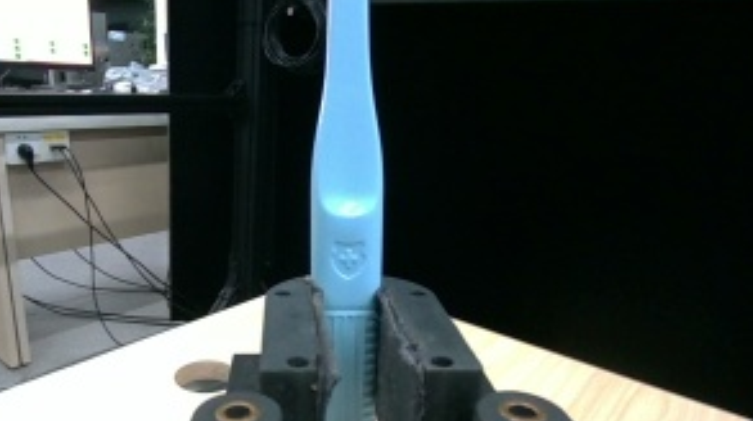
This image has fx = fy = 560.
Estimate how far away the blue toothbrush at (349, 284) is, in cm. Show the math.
Physical span ≈ 1.1 cm
Edge pixels: (317, 284), (379, 284)
Span in the image = 379 - 317 = 62 px
Depth = focal length * physical span / span in the image = 560 * 1.1 / 62 = 9.9 cm
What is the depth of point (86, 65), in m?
1.78
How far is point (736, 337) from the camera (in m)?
0.76
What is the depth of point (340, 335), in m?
0.10
